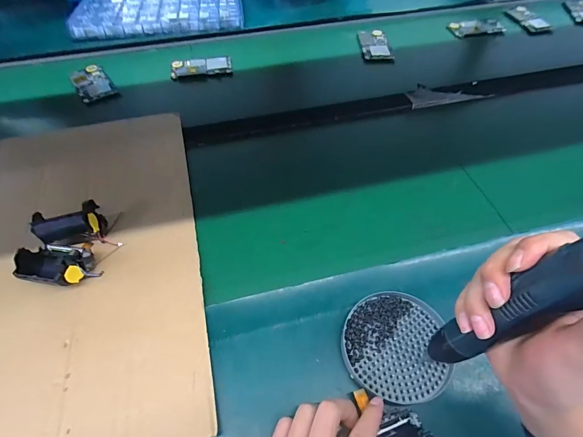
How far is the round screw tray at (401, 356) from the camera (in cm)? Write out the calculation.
Edges: (396, 291), (397, 405)
Physical span: about 12.4 cm
Span in pixels = sqrt((397 - 396)^2 + (405 - 291)^2) = 114 px
Focal length: about 320 px
Depth = focal length * physical span / span in pixels = 320 * 12.4 / 114 = 34.8 cm
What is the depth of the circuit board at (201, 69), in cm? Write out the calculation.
Edges: (171, 71), (231, 65)
Physical span: about 12.8 cm
Span in pixels = sqrt((231 - 171)^2 + (71 - 65)^2) = 60 px
Depth = focal length * physical span / span in pixels = 320 * 12.8 / 60 = 68.3 cm
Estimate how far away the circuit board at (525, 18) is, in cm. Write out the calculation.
Edges: (504, 12), (551, 31)
Physical span: about 12.7 cm
Span in pixels = sqrt((551 - 504)^2 + (31 - 12)^2) = 51 px
Depth = focal length * physical span / span in pixels = 320 * 12.7 / 51 = 79.7 cm
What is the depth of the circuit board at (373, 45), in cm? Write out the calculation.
Edges: (357, 33), (393, 60)
Physical span: about 10.0 cm
Span in pixels = sqrt((393 - 357)^2 + (60 - 33)^2) = 45 px
Depth = focal length * physical span / span in pixels = 320 * 10.0 / 45 = 71.1 cm
